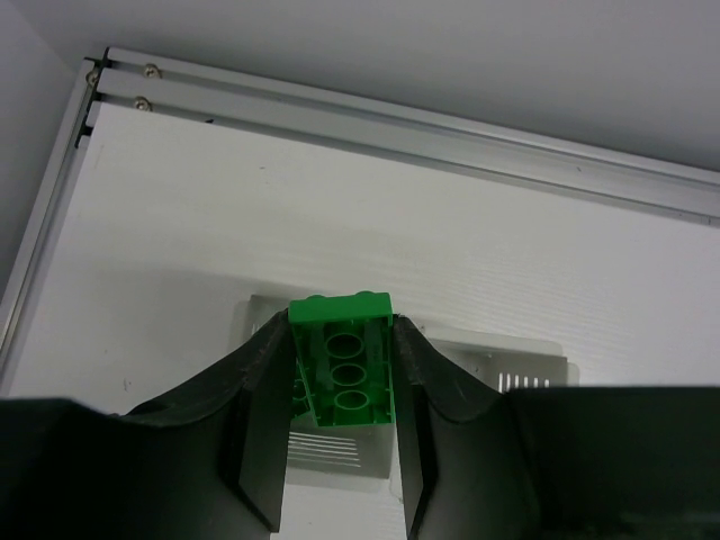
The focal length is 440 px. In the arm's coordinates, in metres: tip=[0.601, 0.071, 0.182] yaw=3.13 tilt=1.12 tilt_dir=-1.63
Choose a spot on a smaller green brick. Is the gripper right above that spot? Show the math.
Smaller green brick: pixel (341, 332)
Spot straight below the gripper: (344, 325)
Offset right in the picture ≈ -0.001 m
Offset up in the picture ≈ -0.004 m
Picture right, in the arm's axes = (cos(yaw), sin(yaw)) = (cos(3.13), sin(3.13)) = (-1.000, 0.012)
Picture up, in the arm's axes = (-sin(yaw), cos(yaw)) = (-0.012, -1.000)
Move = offset right * picture right + offset up * picture up = -0.001 * (-1.000, 0.012) + (-0.004) * (-0.012, -1.000) = (0.001, 0.004) m
Target = tip + move = (0.601, 0.071) + (0.001, 0.004) = (0.602, 0.075) m
Length of the move = sqrt(0.001^2 + 0.004^2) = 0.004 m
Lined up (within 0.02 m)? 0.004 < 0.02, so yes
